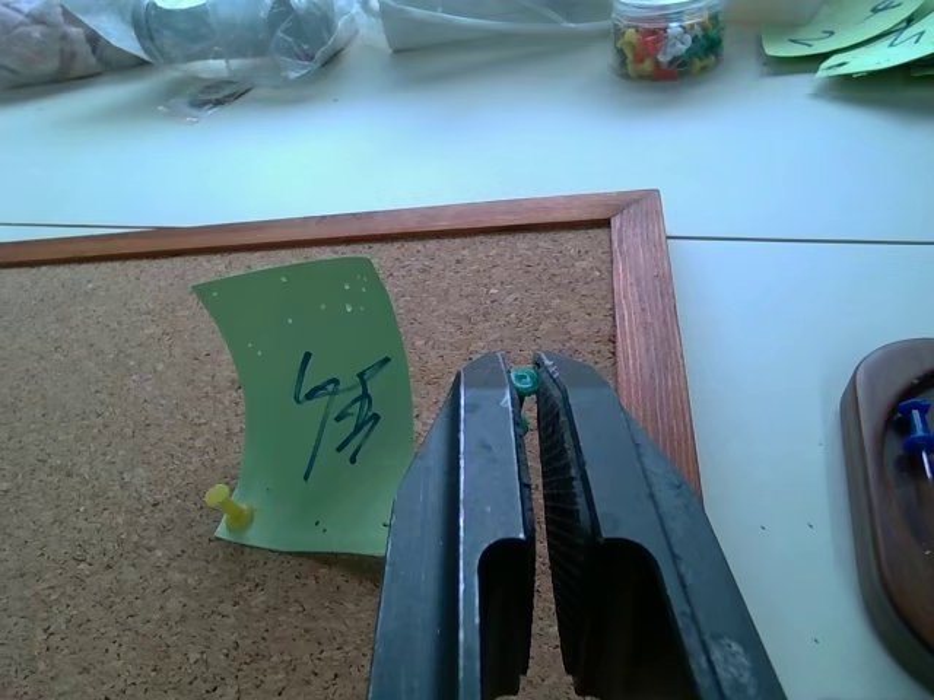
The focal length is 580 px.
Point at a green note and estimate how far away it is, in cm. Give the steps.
Pixel: (310, 410)
Opposite edges: (295, 264), (323, 552)
Size in the image = sqrt((323 - 295)^2 + (552 - 264)^2) = 289 px
Physical size ≈ 7.1 cm
Depth = focal length * physical size / size in the image = 580 * 7.1 / 289 = 14.2 cm
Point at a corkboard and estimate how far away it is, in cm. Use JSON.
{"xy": [148, 614], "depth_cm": 13.7}
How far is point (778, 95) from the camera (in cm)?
27.4
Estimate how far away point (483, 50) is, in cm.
37.9
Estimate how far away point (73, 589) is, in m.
0.14
